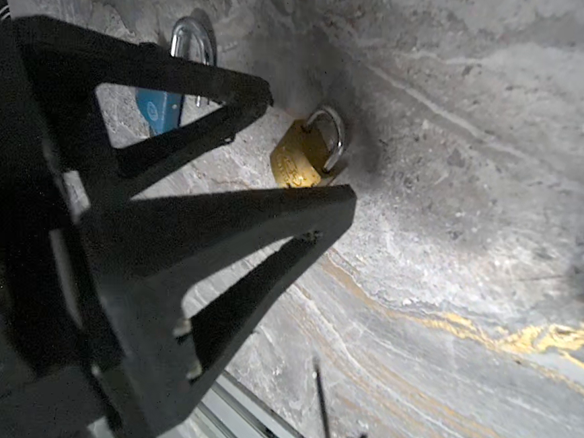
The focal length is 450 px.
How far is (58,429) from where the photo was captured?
0.109 metres

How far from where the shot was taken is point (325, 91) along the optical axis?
6.55 inches

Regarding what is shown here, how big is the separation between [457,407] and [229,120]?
12.8 cm

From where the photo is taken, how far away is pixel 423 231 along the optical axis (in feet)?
0.470

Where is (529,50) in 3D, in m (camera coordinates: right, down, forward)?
(0.058, -0.039, 0.105)

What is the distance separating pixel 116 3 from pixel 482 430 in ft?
1.034

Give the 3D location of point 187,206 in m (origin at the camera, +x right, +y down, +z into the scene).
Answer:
(-0.024, -0.003, 0.110)

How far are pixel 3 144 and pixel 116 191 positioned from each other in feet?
0.209

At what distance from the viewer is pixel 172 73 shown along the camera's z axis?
0.158 metres

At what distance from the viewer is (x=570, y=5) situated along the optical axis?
0.312 feet

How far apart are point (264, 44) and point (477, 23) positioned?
98mm

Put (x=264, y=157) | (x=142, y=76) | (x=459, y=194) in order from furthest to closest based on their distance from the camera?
(x=264, y=157)
(x=142, y=76)
(x=459, y=194)

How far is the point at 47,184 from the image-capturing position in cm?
11.0

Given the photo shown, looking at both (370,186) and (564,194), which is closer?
(564,194)

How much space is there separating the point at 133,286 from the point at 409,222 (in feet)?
0.293

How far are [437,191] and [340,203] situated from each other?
3.0 cm

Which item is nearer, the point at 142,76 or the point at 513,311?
the point at 513,311

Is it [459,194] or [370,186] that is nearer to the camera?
[459,194]

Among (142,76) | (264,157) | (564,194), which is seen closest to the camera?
(564,194)

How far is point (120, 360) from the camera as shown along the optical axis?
0.336 ft

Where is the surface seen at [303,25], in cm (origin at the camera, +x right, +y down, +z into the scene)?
(0.5, -6.8, 16.8)

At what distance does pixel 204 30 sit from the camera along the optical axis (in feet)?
0.738

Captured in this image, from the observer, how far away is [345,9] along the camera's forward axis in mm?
150
